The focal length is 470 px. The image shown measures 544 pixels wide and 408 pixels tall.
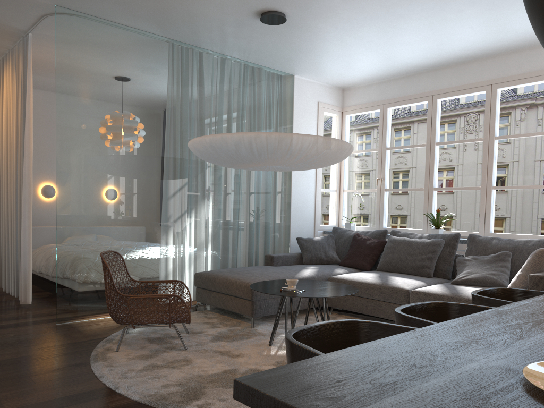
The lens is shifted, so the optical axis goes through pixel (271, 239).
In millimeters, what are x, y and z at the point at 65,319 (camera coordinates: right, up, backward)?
(-1869, -726, -4254)

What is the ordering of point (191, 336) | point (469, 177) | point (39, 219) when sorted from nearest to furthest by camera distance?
1. point (191, 336)
2. point (39, 219)
3. point (469, 177)

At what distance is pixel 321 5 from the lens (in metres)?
3.92

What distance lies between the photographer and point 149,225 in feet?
15.6

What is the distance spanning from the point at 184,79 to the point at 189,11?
873 millimetres

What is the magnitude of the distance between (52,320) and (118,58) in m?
2.53

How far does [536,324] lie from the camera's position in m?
1.66

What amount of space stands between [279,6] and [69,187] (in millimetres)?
2415

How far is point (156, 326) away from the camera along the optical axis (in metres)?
3.47

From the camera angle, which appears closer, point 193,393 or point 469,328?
point 469,328

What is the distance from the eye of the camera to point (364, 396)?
975 millimetres

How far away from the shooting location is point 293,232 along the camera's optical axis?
610 cm

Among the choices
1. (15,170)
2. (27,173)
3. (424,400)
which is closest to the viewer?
(424,400)

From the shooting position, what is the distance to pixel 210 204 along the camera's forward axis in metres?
5.22

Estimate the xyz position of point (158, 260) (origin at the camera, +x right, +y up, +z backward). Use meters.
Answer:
(-1.17, -0.22, -4.83)

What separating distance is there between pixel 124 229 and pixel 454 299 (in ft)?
10.1

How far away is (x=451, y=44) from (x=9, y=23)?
4.32 metres

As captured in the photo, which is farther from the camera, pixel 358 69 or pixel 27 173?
pixel 358 69

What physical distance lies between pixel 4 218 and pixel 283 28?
12.5 feet

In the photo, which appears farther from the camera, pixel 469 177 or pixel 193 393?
pixel 469 177

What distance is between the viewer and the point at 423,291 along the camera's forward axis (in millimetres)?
4034

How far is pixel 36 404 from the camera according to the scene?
2505 millimetres

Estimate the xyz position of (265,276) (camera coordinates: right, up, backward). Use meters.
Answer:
(-0.06, -0.36, -4.50)
